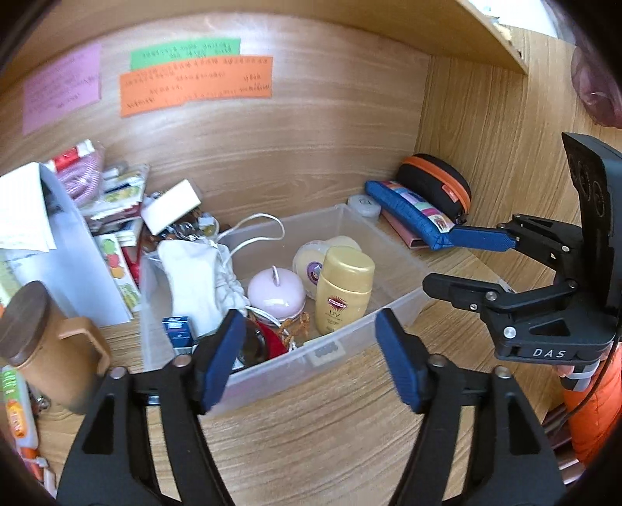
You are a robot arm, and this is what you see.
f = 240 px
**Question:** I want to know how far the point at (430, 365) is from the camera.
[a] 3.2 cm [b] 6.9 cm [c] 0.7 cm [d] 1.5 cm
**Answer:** [b]

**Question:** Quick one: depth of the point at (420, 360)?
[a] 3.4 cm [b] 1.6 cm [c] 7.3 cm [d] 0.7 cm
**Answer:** [c]

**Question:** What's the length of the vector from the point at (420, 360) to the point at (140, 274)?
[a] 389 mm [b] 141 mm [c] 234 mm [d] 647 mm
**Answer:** [c]

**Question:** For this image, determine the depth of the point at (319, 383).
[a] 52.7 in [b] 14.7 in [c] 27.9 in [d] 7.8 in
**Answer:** [d]

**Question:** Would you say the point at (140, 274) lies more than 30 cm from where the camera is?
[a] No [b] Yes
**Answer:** [a]

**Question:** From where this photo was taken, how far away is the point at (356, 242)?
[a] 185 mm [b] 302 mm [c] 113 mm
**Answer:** [b]

